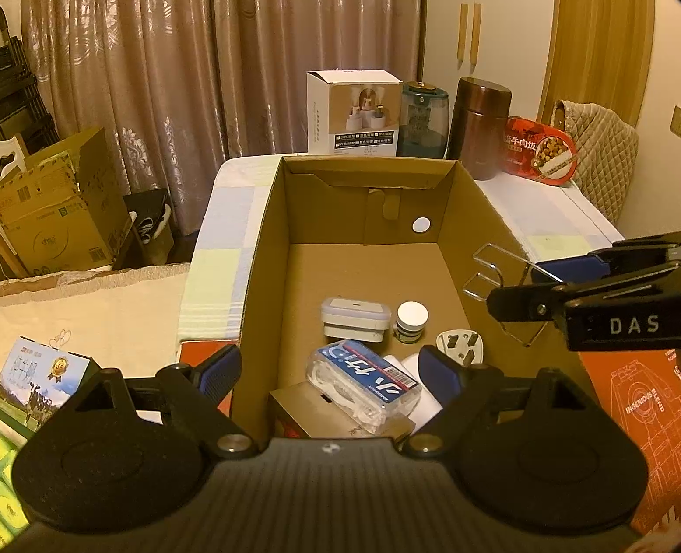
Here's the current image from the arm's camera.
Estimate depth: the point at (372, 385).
23.3cm
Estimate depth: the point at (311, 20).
103.7cm
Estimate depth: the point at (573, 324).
10.1cm
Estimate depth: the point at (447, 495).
4.5cm
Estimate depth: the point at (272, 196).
30.1cm
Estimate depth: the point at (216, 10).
88.8cm
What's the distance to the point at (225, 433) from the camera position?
6.3cm
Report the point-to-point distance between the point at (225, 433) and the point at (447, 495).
4.8cm
